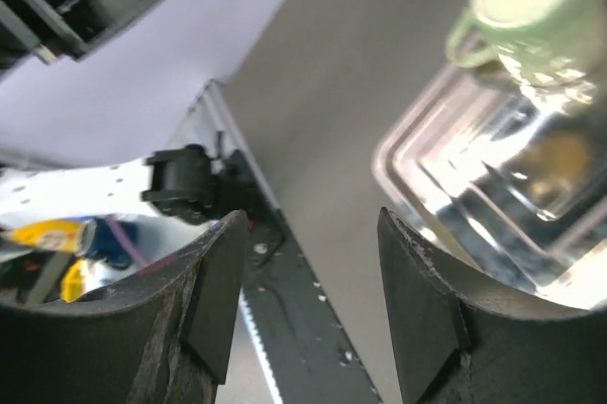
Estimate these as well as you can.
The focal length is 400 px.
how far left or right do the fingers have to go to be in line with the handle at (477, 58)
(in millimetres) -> right: 155 mm
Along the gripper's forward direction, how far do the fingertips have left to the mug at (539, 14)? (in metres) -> 0.174 m
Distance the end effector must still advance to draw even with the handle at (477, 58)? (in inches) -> 9.7 in
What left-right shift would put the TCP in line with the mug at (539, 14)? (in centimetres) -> right: 15.5 cm
